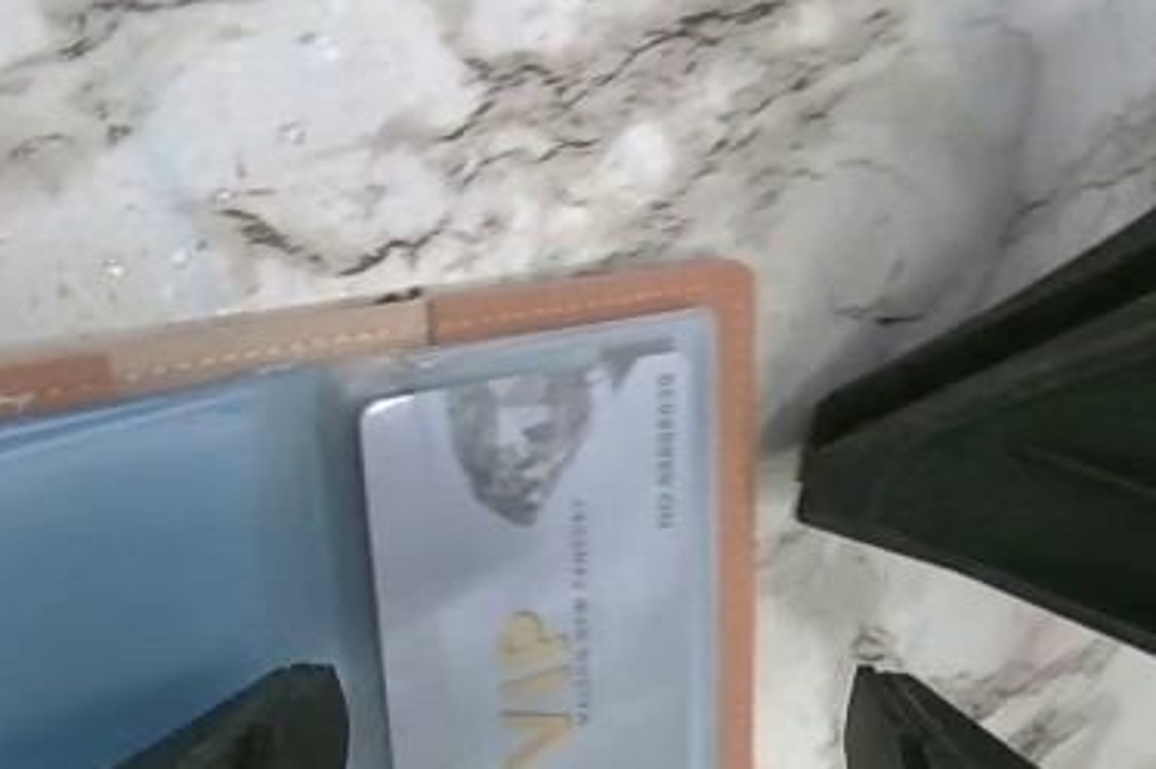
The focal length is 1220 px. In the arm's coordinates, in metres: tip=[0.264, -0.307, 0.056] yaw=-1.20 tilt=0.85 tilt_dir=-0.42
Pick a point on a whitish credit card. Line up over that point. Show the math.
Whitish credit card: at (545, 498)
Where the gripper would land: (452, 620)
Gap right in the picture ≈ 0.017 m
Gap up in the picture ≈ 0.015 m
Picture right, in the arm's axes = (cos(yaw), sin(yaw)) = (cos(-1.20), sin(-1.20)) = (0.362, -0.932)
Picture up, in the arm's axes = (-sin(yaw), cos(yaw)) = (0.932, 0.362)
Move = gap right × picture right + gap up × picture up = 0.017 × (0.362, -0.932) + 0.015 × (0.932, 0.362) = (0.020, -0.010) m
Target = tip + move = (0.264, -0.307) + (0.020, -0.010) = (0.284, -0.317) m
Distance to move = √(0.020² + (-0.010)²) = 0.022 m
Lined up to begin with (within 0.02 m)? 0.022 ≥ 0.02, so no
